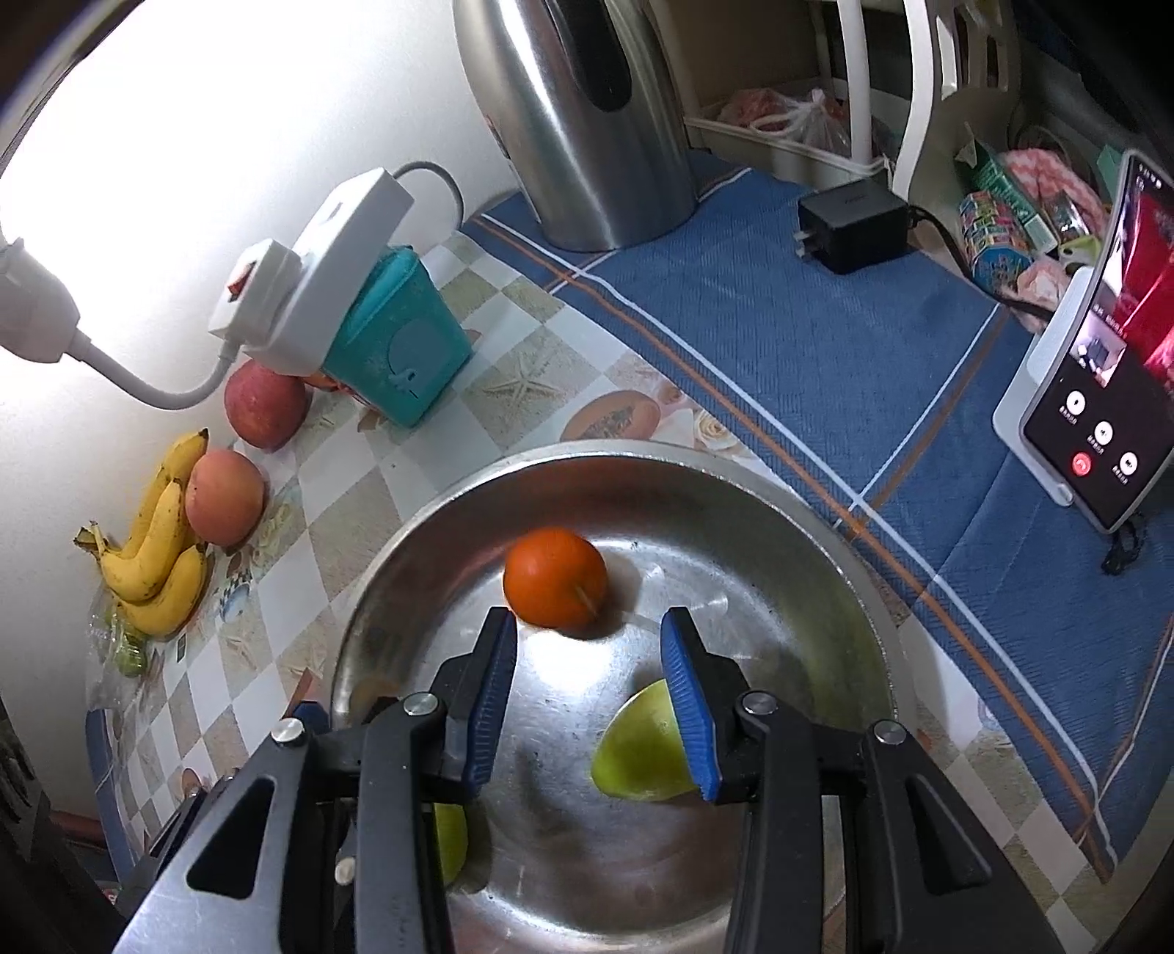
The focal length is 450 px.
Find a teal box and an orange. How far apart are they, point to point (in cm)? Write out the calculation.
Teal box: pixel (401, 346), depth ~ 22.0 cm
Orange: pixel (556, 577), depth ~ 16.3 cm
Difference in the image plane ~ 14.4 cm
Depth difference = 22.0 - 16.3 = 5.7 cm
Straight-line distance = sqrt(difference in the image plane**2 + depth difference**2) = sqrt(14.4**2 + 5.7**2) = 15.5 cm
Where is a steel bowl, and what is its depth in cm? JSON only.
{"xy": [569, 866], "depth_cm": 14.1}
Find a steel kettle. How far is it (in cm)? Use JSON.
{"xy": [625, 183], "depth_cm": 23.5}
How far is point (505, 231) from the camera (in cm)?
32.8
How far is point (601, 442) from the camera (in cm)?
17.5
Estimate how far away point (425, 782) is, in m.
0.062
